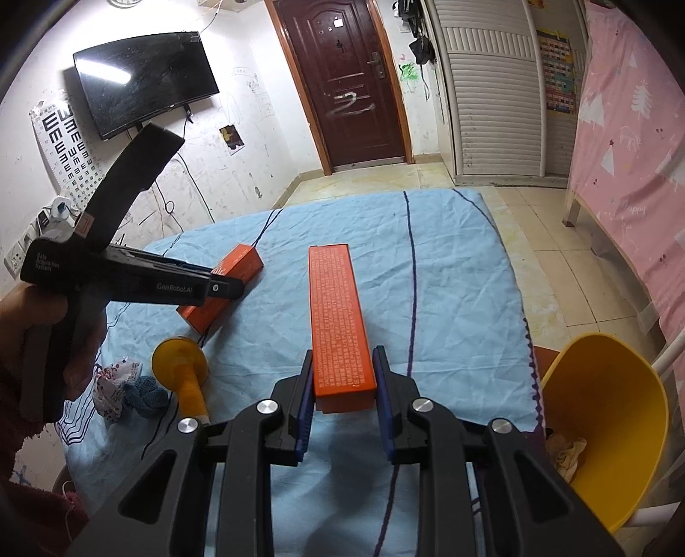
**Range to the blue knitted ball near (146, 396), in cm? Round it. Digits only.**
14

**Range to the long orange box near (336, 300), in cm? Round it. Digits only.**
13

**Range to the point at (316, 198), in cm? Round it. Digits only.**
215

**Range to the point at (564, 295), in cm? Round it. Digits only.**
91

**Range to the point at (174, 375), in cm? Round it. Digits only.**
15

**Range to the point at (475, 302), in cm? Round it. Digits only.**
16

